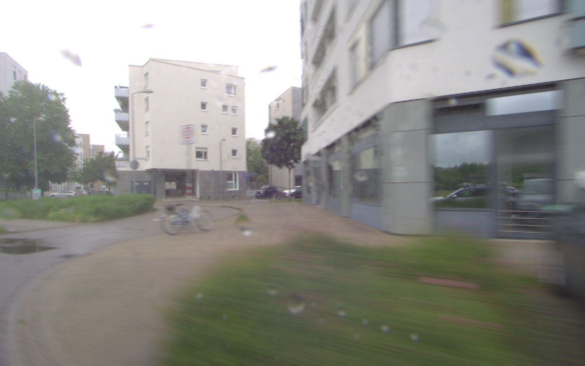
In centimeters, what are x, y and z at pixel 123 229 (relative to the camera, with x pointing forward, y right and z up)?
(1285, -625, -166)

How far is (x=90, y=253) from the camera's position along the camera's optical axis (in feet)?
27.3

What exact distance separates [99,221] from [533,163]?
16072 millimetres

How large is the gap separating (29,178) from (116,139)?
1911 cm

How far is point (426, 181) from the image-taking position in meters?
8.90

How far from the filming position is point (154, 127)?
4043 centimetres

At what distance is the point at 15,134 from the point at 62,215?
37470mm

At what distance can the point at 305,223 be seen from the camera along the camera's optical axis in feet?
42.5

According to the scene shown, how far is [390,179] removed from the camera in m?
9.53

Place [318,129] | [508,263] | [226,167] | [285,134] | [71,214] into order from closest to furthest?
[508,263], [71,214], [318,129], [285,134], [226,167]

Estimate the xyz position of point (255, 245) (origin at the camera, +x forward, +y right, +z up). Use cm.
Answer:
(833, -88, -142)

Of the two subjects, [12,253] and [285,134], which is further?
[285,134]

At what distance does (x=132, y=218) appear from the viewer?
16899mm

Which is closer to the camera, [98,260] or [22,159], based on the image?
[98,260]

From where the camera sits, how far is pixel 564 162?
7622 millimetres

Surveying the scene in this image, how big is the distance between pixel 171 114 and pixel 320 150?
1063 inches

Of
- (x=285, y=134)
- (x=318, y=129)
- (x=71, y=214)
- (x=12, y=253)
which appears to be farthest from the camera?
(x=285, y=134)

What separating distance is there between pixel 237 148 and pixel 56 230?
116 ft

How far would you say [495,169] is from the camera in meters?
8.35

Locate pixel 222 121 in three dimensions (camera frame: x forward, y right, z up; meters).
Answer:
(45.87, -9.19, 7.63)

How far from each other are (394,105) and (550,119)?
329 cm

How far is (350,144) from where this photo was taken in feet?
47.4

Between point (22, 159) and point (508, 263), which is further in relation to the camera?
point (22, 159)
